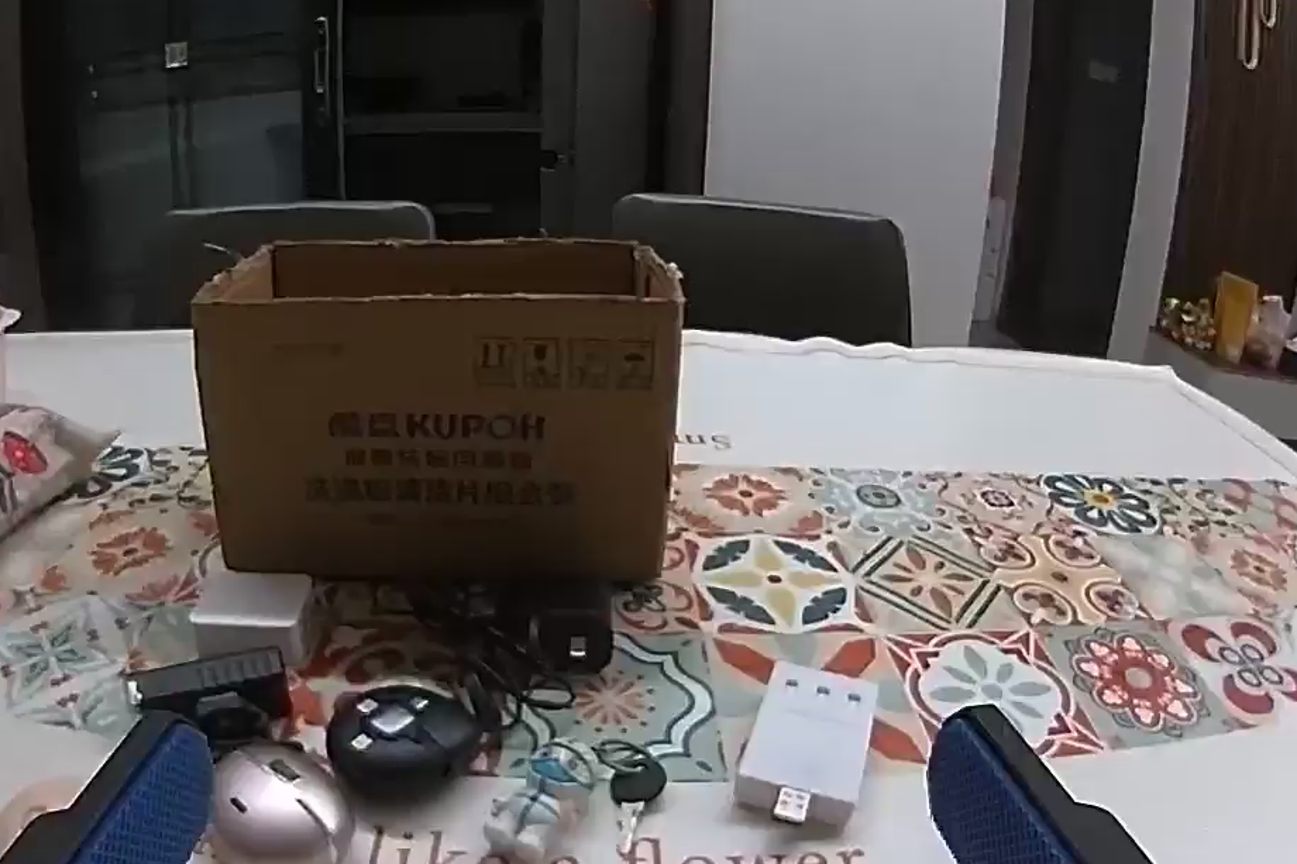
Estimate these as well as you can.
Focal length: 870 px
the silver egg-shaped mouse seen at (284,822) distance to camera: 10.3 inches.
the cardboard box seen at (409,408) measured width: 9.0 inches.
the white charger seen at (801,771)/the cardboard box seen at (409,408) farther from lens: The cardboard box.
